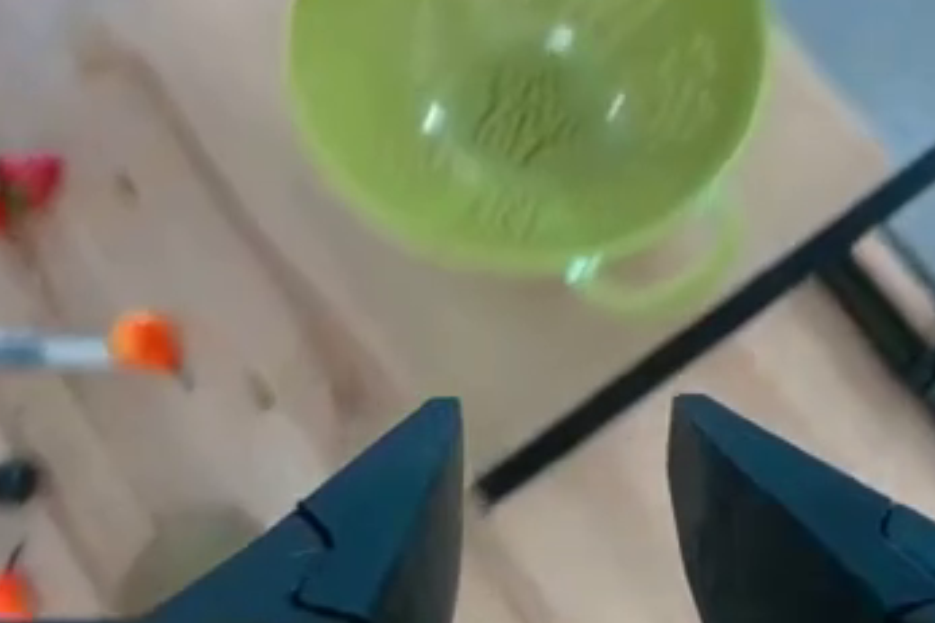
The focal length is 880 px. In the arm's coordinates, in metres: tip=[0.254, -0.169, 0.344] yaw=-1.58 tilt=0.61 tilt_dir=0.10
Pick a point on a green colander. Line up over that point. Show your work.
Green colander: at (526, 14)
Spot straight below the gripper: (569, 499)
Offset right in the image ≈ -0.015 m
Offset up in the image ≈ 0.173 m
Image right, in the arm's axes = (cos(yaw), sin(yaw)) = (cos(-1.58), sin(-1.58)) = (-0.009, -1.000)
Image up, in the arm's axes = (-sin(yaw), cos(yaw)) = (1.000, -0.009)
Move = offset right × image right + offset up × image up = -0.015 × (-0.009, -1.000) + 0.173 × (1.000, -0.009) = (0.173, 0.013) m
New position = tip + move = (0.254, -0.169) + (0.173, 0.013) = (0.427, -0.156) m
Distance to move = √(0.173² + 0.013²) = 0.173 m
Lined up already (within 0.02 m)? 0.173 ≥ 0.02, so no
